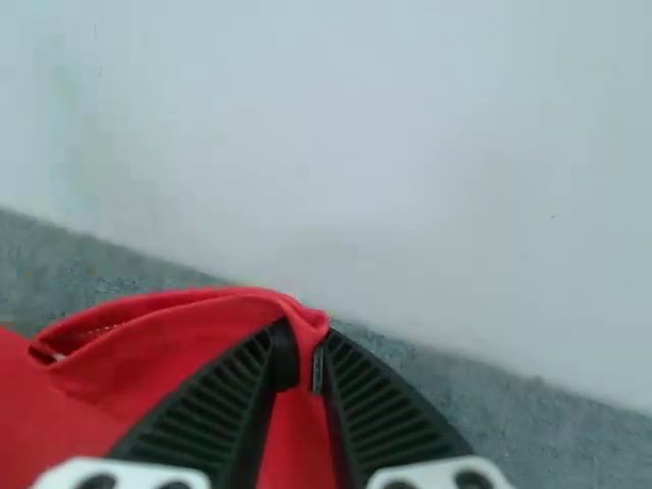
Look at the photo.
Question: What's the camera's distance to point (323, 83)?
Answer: About 253 mm from the camera.

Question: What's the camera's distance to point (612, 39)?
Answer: About 200 mm from the camera.

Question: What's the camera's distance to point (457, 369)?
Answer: About 332 mm from the camera.

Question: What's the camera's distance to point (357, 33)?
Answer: About 231 mm from the camera.

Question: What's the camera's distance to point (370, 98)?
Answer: About 251 mm from the camera.

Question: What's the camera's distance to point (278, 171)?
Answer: About 308 mm from the camera.

